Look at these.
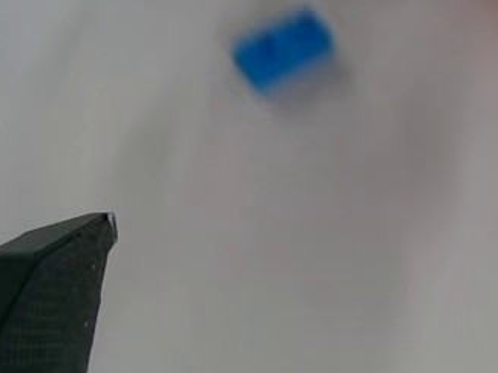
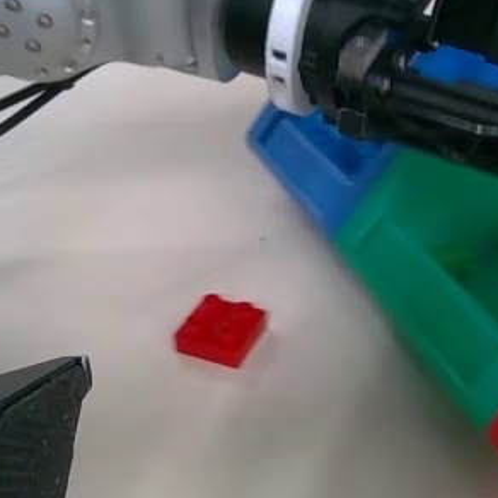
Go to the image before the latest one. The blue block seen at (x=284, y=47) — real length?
0.033m, roughly.
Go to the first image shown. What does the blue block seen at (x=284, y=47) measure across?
I'd estimate 0.020m.
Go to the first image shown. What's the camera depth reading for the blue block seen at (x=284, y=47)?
Depth: 0.215m.
